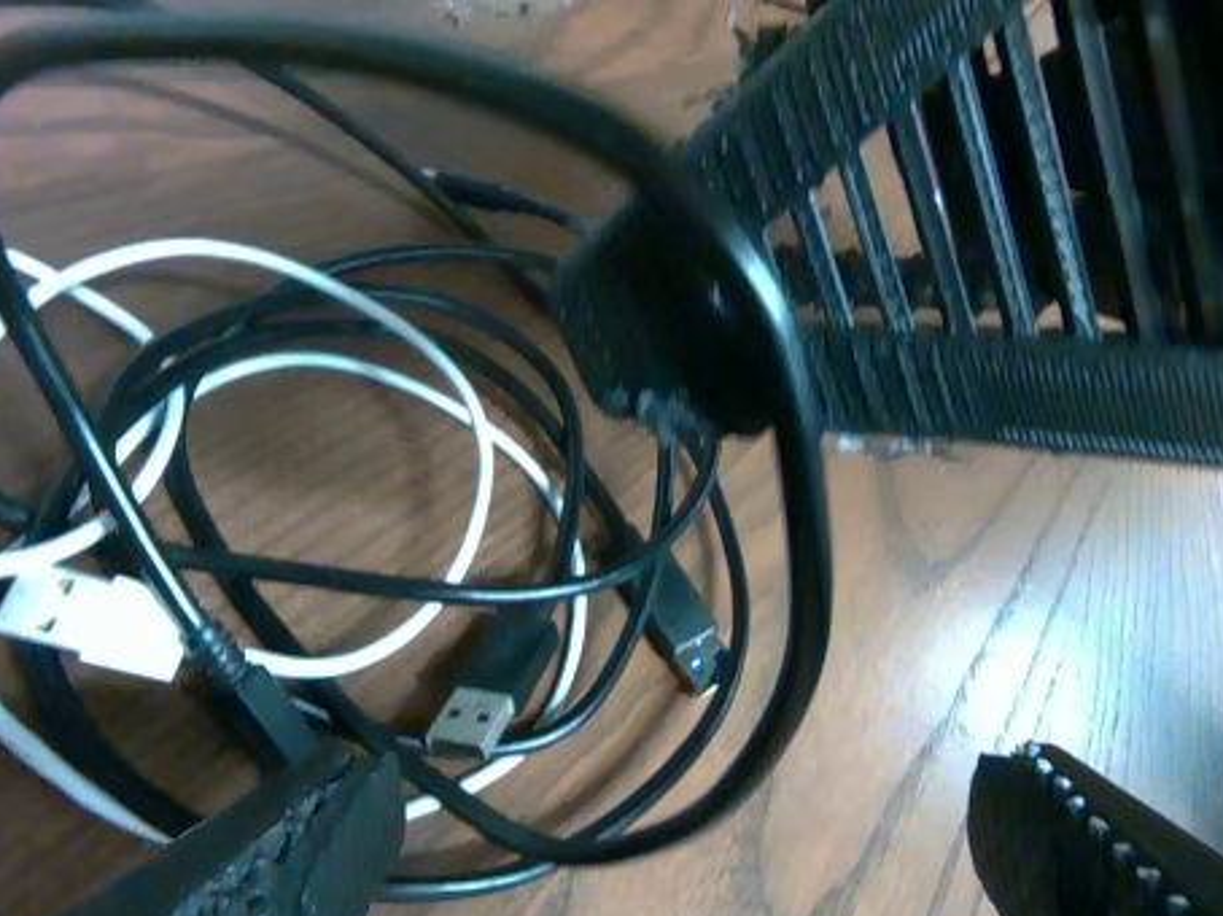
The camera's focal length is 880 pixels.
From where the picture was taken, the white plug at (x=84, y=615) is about 5.3 inches away.
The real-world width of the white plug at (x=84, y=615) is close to 0.5 inches.
